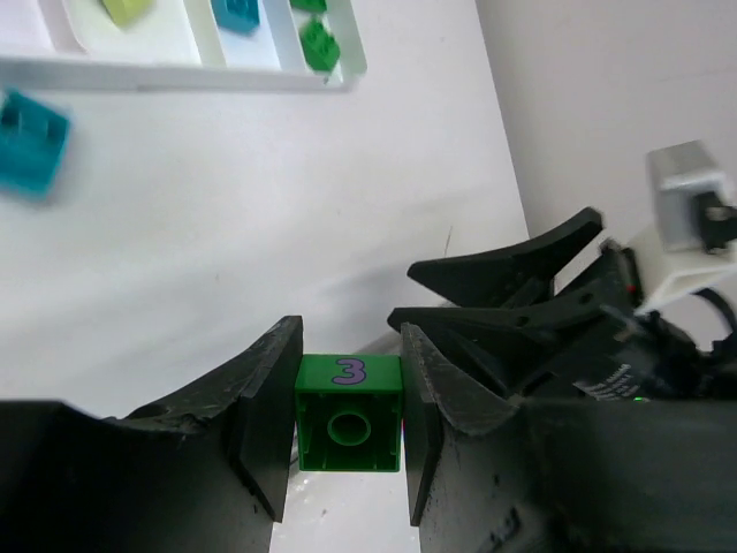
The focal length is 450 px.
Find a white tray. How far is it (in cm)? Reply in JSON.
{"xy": [58, 43], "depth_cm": 28.6}
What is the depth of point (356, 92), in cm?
48.4
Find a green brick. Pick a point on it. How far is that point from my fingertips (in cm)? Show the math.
Where the fingertips would meet: pixel (350, 331), depth ≈ 14.9 cm
Green brick: pixel (349, 394), depth ≈ 13.4 cm
Ahead = object depth − fingertip depth = 13.4 − 14.9 = -1.5 cm
Right of the fingertips ≈ 0.0 cm
Down from the fingertips ≈ 1.7 cm
Straight-line distance = √(ahead² + right² + down²) = √((-1.5)² + 0.0² + 1.7²) = 2.3 cm
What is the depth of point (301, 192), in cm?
41.8
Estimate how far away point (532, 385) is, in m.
0.25
